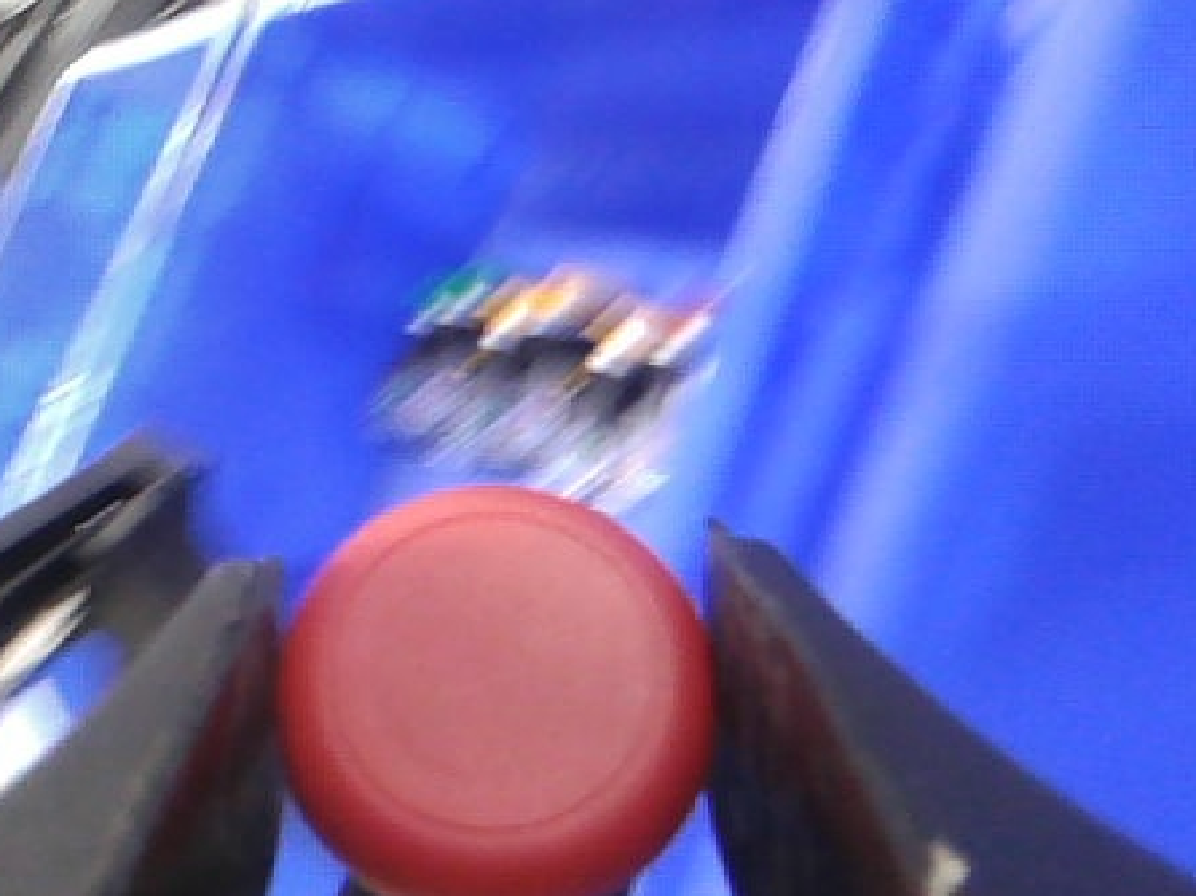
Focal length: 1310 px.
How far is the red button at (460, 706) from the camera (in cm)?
10.3
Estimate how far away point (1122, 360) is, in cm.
19.5
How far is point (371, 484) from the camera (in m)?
0.676
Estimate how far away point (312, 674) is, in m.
0.103
